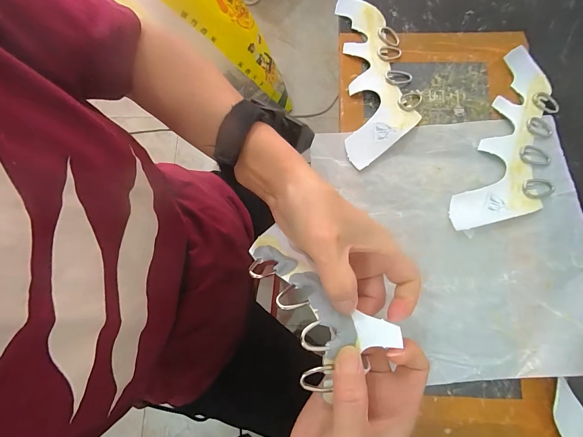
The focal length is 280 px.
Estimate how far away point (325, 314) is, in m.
0.191
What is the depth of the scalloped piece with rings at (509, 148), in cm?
30.6
